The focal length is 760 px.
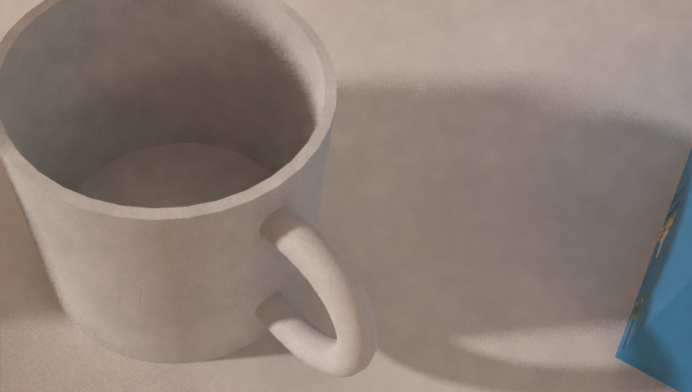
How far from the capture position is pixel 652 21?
13.67 inches

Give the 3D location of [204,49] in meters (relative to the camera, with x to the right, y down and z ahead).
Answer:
(-0.043, -0.045, 0.232)

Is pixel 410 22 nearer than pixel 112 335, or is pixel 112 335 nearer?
pixel 112 335

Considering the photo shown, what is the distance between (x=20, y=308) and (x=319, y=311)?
0.091m

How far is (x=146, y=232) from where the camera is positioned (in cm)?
16.6

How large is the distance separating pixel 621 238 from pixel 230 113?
145 mm

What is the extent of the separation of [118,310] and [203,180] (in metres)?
0.071

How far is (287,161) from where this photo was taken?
250mm

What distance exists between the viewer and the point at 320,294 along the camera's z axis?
0.174 m

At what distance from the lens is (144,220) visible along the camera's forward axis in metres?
0.162

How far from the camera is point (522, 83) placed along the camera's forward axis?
0.312 meters

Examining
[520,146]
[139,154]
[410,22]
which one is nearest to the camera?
[139,154]

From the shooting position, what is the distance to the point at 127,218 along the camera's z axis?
162 mm

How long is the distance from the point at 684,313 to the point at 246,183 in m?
0.143

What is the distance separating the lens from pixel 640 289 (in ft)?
0.842

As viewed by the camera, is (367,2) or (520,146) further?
(367,2)

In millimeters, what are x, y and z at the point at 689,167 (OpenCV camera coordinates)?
(129, -11, 283)

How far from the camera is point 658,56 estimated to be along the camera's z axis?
0.333 m

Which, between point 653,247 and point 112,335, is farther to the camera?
point 653,247

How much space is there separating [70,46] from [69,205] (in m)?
0.067

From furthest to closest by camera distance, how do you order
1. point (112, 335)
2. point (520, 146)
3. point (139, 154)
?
point (520, 146) > point (139, 154) > point (112, 335)

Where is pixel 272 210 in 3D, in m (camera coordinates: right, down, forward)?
(-0.017, 0.003, 0.178)
